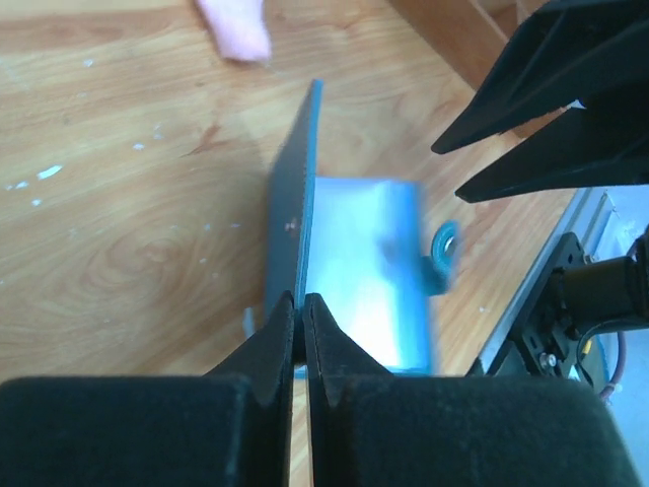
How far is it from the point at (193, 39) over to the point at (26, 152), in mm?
106mm
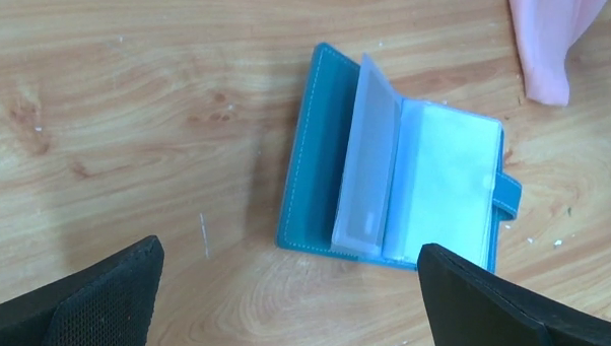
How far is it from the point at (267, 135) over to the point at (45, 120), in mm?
108mm
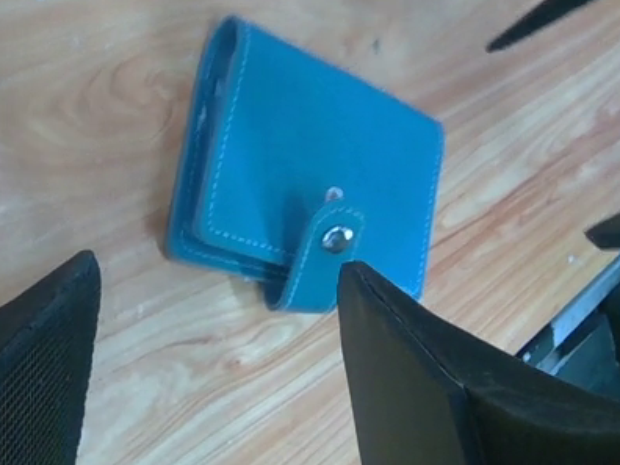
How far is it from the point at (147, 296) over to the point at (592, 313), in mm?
270mm
